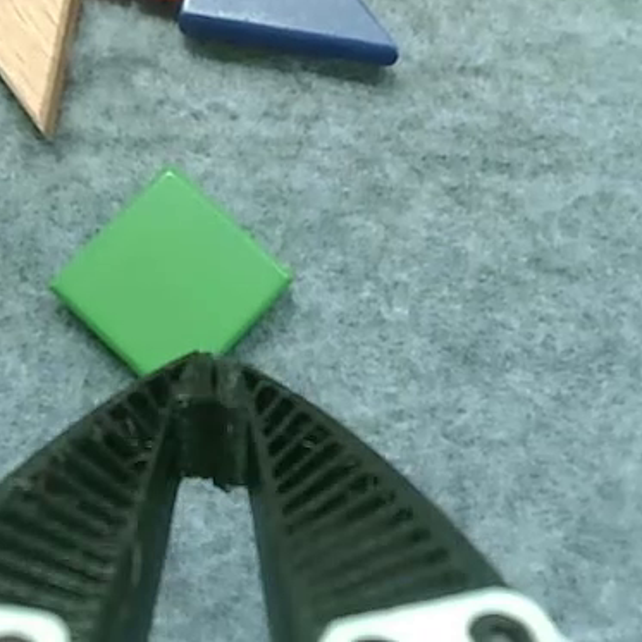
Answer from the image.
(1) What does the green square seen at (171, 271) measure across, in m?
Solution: roughly 0.035 m
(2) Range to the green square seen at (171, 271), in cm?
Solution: About 15.7 cm from the camera.
